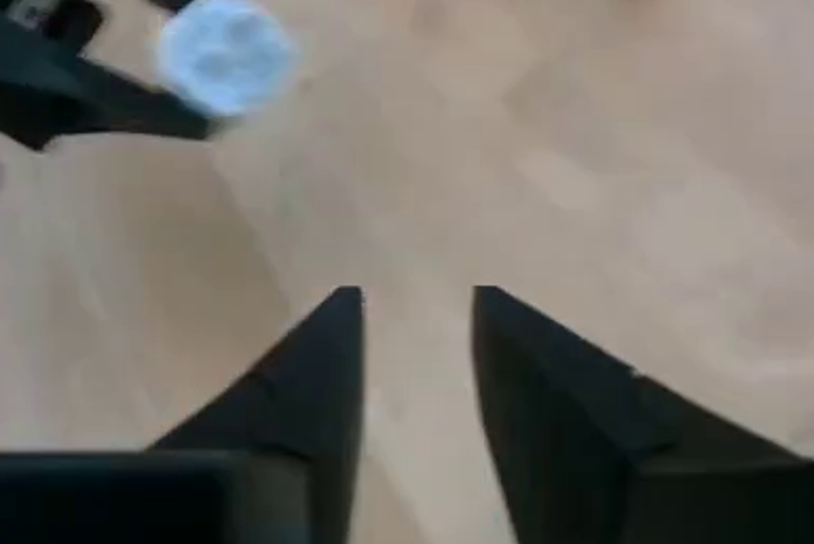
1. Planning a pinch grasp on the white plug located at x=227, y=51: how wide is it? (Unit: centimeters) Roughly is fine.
3 cm
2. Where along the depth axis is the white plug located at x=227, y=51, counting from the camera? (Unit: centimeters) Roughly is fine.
19 cm
